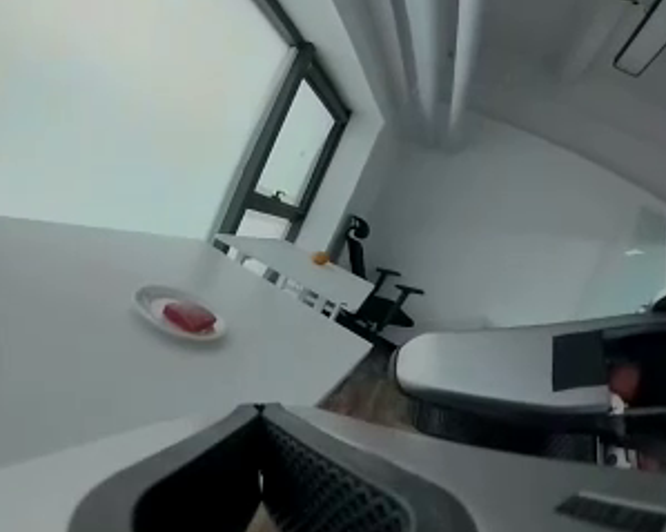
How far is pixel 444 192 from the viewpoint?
3.249 m

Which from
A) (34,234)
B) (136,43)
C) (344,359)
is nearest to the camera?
(34,234)

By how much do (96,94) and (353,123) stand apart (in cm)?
194.0

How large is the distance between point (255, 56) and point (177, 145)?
0.575 meters

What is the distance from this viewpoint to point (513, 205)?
310.4cm

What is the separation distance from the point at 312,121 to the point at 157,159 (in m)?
1.227

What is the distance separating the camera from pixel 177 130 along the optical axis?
1.149 m

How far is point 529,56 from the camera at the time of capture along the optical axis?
3020 millimetres

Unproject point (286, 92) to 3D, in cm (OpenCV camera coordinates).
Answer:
(-21.2, -88.3, 156.7)

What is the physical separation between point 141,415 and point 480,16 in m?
1.700

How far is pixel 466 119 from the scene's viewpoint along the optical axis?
3170mm

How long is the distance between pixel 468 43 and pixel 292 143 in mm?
1120

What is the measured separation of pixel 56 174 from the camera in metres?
0.776

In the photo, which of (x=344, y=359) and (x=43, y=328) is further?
(x=344, y=359)

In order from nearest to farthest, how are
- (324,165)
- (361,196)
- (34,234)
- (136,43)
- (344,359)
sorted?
(34,234), (344,359), (136,43), (324,165), (361,196)

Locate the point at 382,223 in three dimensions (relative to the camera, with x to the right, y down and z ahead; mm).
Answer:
(495, -418, 3397)

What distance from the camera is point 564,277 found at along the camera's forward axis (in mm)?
3007

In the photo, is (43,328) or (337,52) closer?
(43,328)

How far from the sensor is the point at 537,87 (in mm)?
3029

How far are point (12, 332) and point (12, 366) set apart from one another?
0.173 feet

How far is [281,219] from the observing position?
2.393 m

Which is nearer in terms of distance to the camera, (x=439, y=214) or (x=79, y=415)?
(x=79, y=415)

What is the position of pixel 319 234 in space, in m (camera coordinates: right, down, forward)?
(-0.096, -0.233, 2.527)
